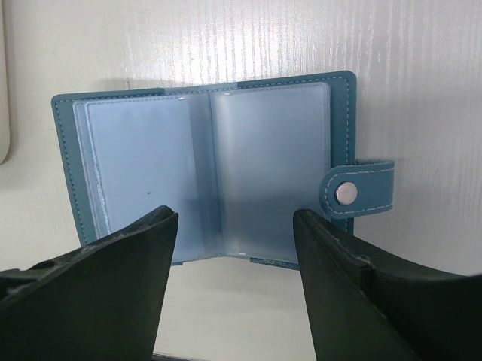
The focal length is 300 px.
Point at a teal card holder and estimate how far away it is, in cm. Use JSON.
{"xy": [207, 173], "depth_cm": 15.9}
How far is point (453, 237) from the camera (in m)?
0.152
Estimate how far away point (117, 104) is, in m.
0.143
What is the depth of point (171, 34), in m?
0.159
